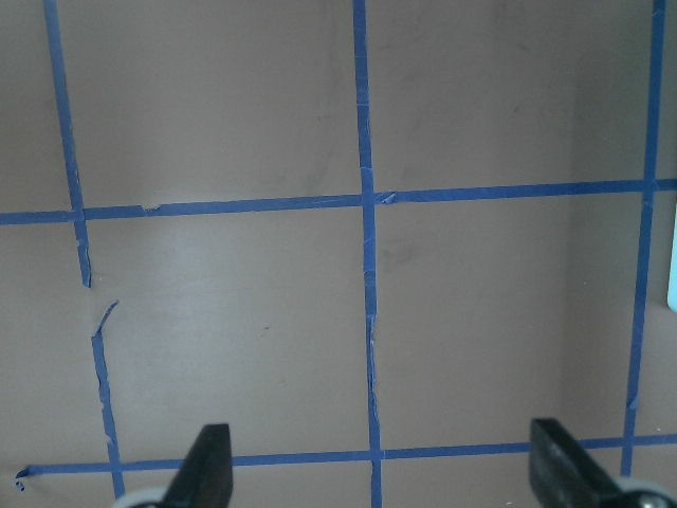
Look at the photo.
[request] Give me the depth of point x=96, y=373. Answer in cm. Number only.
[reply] 44.5
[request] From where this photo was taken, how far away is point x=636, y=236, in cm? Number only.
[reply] 42.4
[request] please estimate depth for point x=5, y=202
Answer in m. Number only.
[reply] 0.413
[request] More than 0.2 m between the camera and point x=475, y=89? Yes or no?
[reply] Yes
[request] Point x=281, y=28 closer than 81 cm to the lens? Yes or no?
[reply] Yes
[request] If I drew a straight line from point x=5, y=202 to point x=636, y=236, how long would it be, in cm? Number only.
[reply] 54.2
